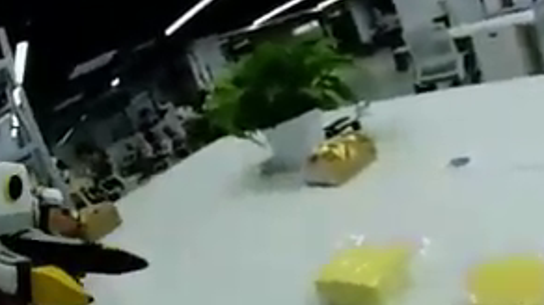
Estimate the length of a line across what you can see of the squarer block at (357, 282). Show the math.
Physical size ≈ 10.2 cm
Endpoints: (315, 282), (408, 282)
Size in pixels = 408 - 315 = 93 px
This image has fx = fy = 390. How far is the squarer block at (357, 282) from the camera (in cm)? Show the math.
Depth = focal length · physical size / size in pixels = 390 · 10.2 / 93 = 42.8 cm
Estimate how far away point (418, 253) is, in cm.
47.4
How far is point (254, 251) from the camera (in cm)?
65.6
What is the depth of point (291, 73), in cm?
88.9
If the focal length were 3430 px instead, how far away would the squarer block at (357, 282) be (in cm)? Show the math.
Depth = focal length · physical size / size in pixels = 3430 · 10.2 / 93 = 376.2 cm
